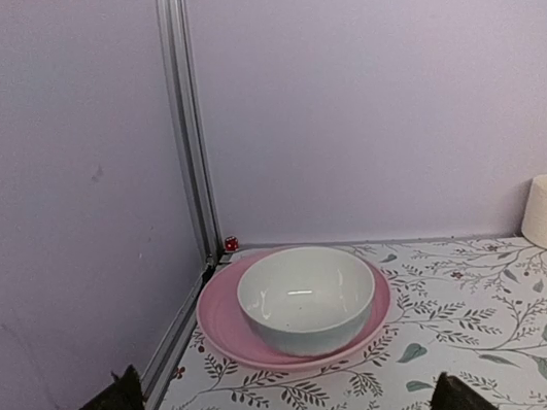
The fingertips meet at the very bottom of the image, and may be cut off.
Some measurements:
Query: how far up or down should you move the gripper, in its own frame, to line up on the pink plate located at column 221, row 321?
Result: 0.146 m down
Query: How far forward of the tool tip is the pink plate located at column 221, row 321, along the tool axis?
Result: Approximately 0.197 m
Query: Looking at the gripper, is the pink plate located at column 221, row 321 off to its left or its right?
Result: Left
